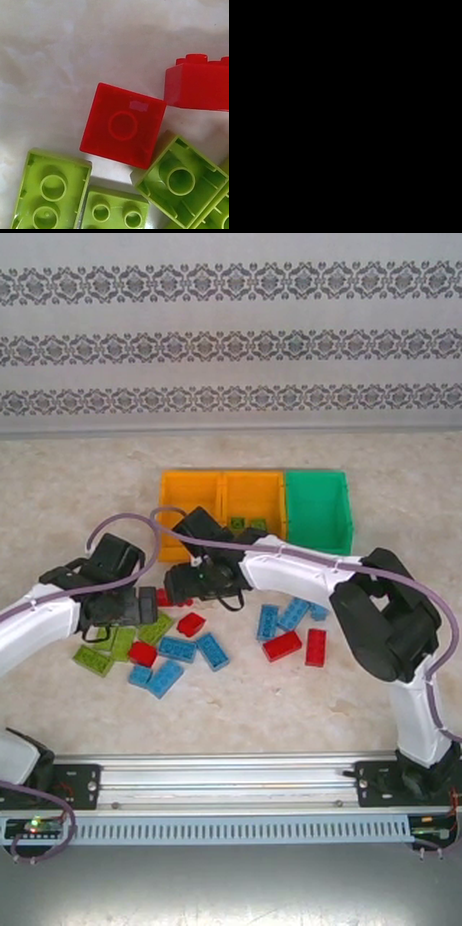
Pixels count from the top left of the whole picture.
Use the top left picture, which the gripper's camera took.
How far do you have to raise or lower the gripper, in its own frame, to point straight at the small red brick @ <123, 126>?
Up: 0.6 centimeters
Moving forward 2.3 centimeters along where it's aimed, does the hand stay short of the small red brick @ <123, 126>? True or false?
True
What's the sideways correction so the jaws line up with the small red brick @ <123, 126>?
Right: 0.8 centimeters
